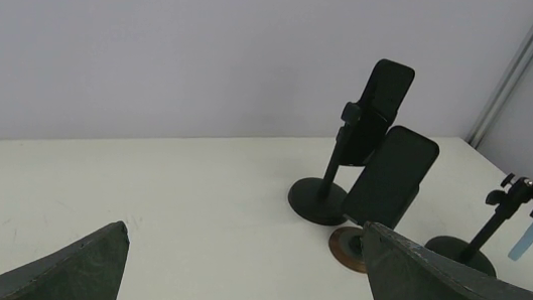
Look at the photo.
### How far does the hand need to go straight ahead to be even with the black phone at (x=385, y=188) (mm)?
265

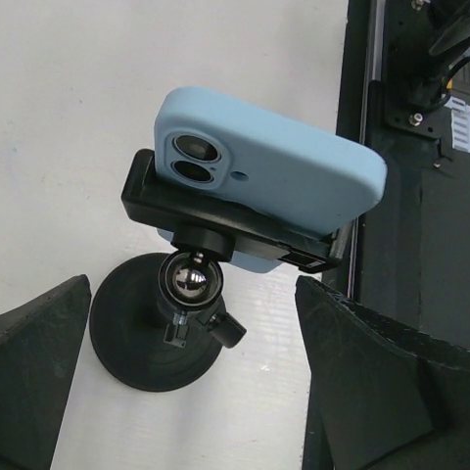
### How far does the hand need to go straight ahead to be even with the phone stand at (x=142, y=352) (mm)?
43

